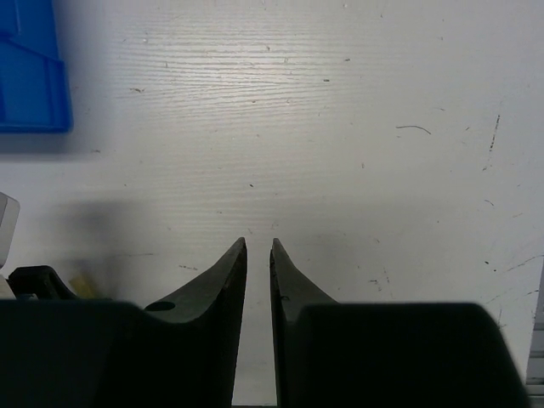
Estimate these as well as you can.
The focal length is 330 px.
Prompt: How far must I translate sideways so my jaws align with the blue plastic tray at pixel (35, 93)? A rough figure will do.
Response: 16 cm left

Prompt: How far ahead of your fingertips is the blue plastic tray, counting only the way the gripper faces? A rough figure will do.
Response: 12 cm

